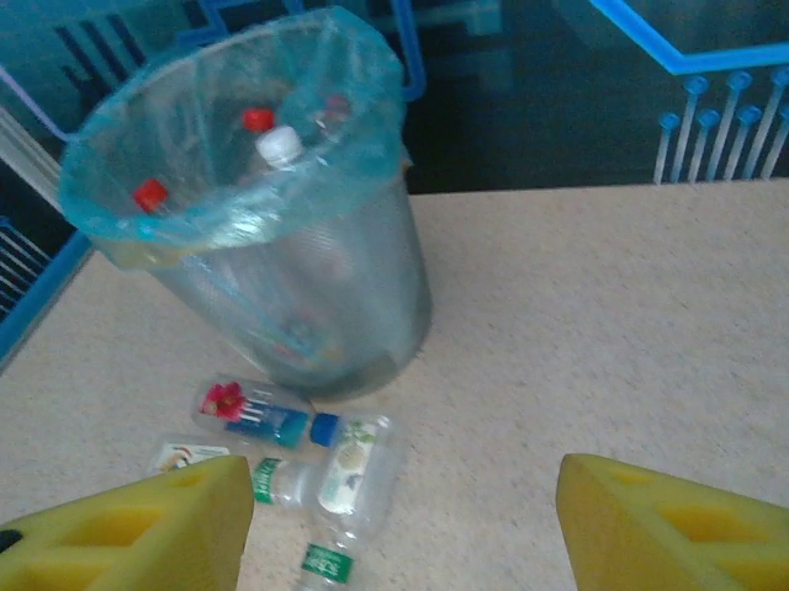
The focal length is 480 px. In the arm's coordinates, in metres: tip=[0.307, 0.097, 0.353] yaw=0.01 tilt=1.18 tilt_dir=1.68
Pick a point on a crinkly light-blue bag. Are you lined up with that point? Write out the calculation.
Crinkly light-blue bag: at (333, 85)
Where the gripper would land if lowered straight down: below the image
Offset right in the image ≈ -0.073 m
Offset up in the image ≈ 0.363 m
Image right, in the arm's axes = (cos(yaw), sin(yaw)) = (cos(0.01), sin(0.01)) = (1.000, 0.010)
Image up, in the arm's axes = (-sin(yaw), cos(yaw)) = (-0.010, 1.000)
Move = offset right × image right + offset up × image up = -0.073 × (1.000, 0.010) + 0.363 × (-0.010, 1.000) = (-0.077, 0.362) m
Target = tip + move = (0.307, 0.097) + (-0.077, 0.362) = (0.230, 0.459) m
Distance to move = √((-0.077)² + 0.362²) = 0.370 m
Lined up (within 0.02 m)? 0.370 ≥ 0.02, so no
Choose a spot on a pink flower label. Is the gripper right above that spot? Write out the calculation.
Pink flower label: at (228, 400)
Where the gripper would land if lowered straight down: below the image
Offset right in the image ≈ -0.243 m
Offset up in the image ≈ 0.200 m
Image right, in the arm's axes = (cos(yaw), sin(yaw)) = (cos(0.01), sin(0.01)) = (1.000, 0.010)
Image up, in the arm's axes = (-sin(yaw), cos(yaw)) = (-0.010, 1.000)
Move = offset right × image right + offset up × image up = -0.243 × (1.000, 0.010) + 0.200 × (-0.010, 1.000) = (-0.245, 0.198) m
Target = tip + move = (0.307, 0.097) + (-0.245, 0.198) = (0.062, 0.295) m
Distance to move = √((-0.245)² + 0.198²) = 0.315 m
Lined up (within 0.02 m)? 0.315 ≥ 0.02, so no
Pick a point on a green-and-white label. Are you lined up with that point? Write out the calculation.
Green-and-white label: at (350, 454)
Where the gripper would land if lowered straight down: below the image
Offset right in the image ≈ -0.112 m
Offset up in the image ≈ 0.131 m
Image right, in the arm's axes = (cos(yaw), sin(yaw)) = (cos(0.01), sin(0.01)) = (1.000, 0.010)
Image up, in the arm's axes = (-sin(yaw), cos(yaw)) = (-0.010, 1.000)
Move = offset right × image right + offset up × image up = -0.112 × (1.000, 0.010) + 0.131 × (-0.010, 1.000) = (-0.113, 0.130) m
Target = tip + move = (0.307, 0.097) + (-0.113, 0.130) = (0.194, 0.227) m
Distance to move = √((-0.113)² + 0.130²) = 0.172 m
Lined up (within 0.02 m)? 0.172 ≥ 0.02, so no
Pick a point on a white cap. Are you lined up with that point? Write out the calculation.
White cap: at (280, 145)
Where the gripper would land if lowered straight down: below the image
Offset right in the image ≈ -0.113 m
Offset up in the image ≈ 0.296 m
Image right, in the arm's axes = (cos(yaw), sin(yaw)) = (cos(0.01), sin(0.01)) = (1.000, 0.010)
Image up, in the arm's axes = (-sin(yaw), cos(yaw)) = (-0.010, 1.000)
Move = offset right × image right + offset up × image up = -0.113 × (1.000, 0.010) + 0.296 × (-0.010, 1.000) = (-0.116, 0.295) m
Target = tip + move = (0.307, 0.097) + (-0.116, 0.295) = (0.191, 0.392) m
Distance to move = √((-0.116)² + 0.295²) = 0.317 m
Lined up (within 0.02 m)? 0.317 ≥ 0.02, so no
